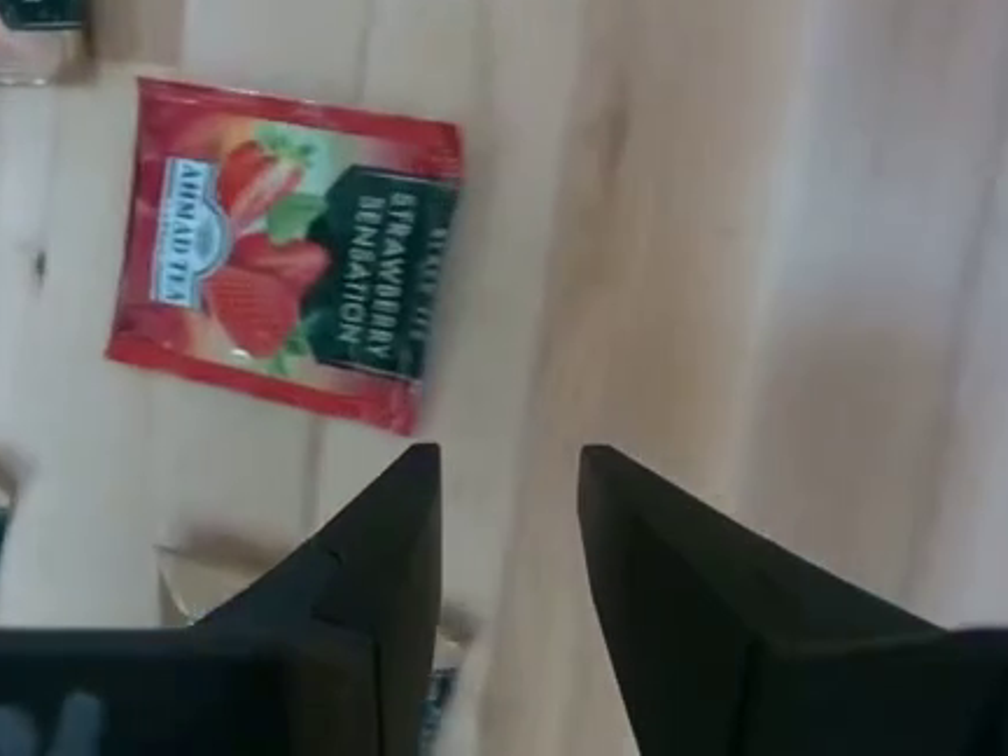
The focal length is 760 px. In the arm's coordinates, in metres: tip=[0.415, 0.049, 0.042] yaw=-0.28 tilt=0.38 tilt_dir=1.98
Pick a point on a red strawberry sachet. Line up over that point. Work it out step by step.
Red strawberry sachet: at (292, 194)
Where the gripper would land: (550, 414)
Offset right in the picture ~ -0.055 m
Offset up in the picture ~ 0.046 m
Picture right, in the arm's axes = (cos(yaw), sin(yaw)) = (cos(-0.28), sin(-0.28)) = (0.961, -0.276)
Picture up, in the arm's axes = (-sin(yaw), cos(yaw)) = (0.276, 0.961)
Move = offset right * picture right + offset up * picture up = -0.055 * (0.961, -0.276) + 0.046 * (0.276, 0.961) = (-0.040, 0.059) m
New position = tip + move = (0.415, 0.049) + (-0.040, 0.059) = (0.375, 0.108) m
Distance to move = sqrt((-0.040)**2 + 0.059**2) = 0.071 m
Already lined up (within 0.02 m)? 0.071 >= 0.02, so no
